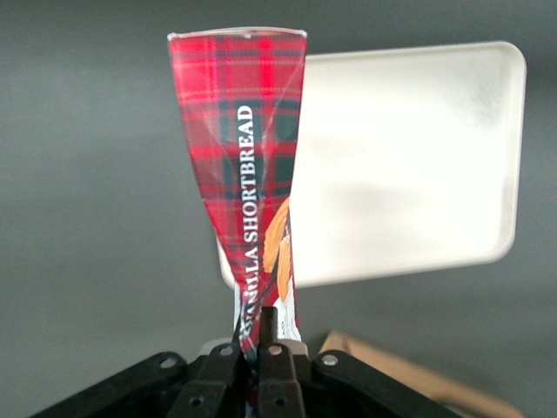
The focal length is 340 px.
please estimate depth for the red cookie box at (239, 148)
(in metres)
0.11
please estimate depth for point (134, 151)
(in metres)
0.39
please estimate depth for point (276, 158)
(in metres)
0.11
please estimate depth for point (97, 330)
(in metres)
0.43
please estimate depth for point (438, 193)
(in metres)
0.43
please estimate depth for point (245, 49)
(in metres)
0.10
